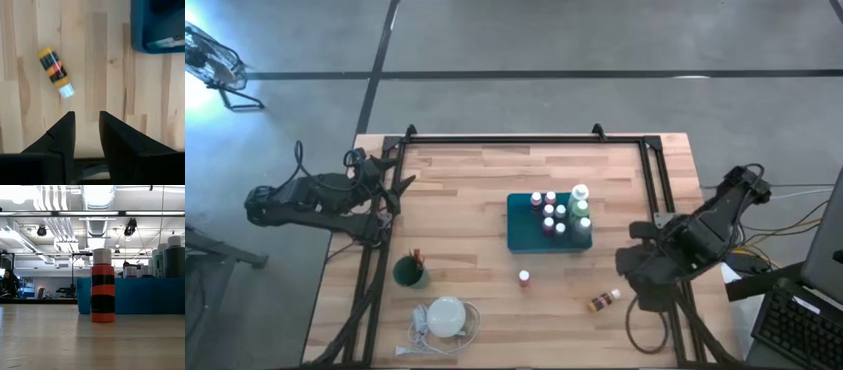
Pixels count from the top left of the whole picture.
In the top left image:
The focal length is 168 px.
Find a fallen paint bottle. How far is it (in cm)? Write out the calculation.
Location: (56, 71)
Edge pixels: (43, 48), (68, 97)
Size in pixels = √((68 − 43)² + (97 − 48)²) = 55 px
Real size ≈ 9.9 cm
Depth = focal length × real size / size in pixels = 168 × 9.9 / 55 = 30.2 cm
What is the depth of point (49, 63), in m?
0.300
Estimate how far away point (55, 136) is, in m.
0.070
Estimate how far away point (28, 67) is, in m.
0.332
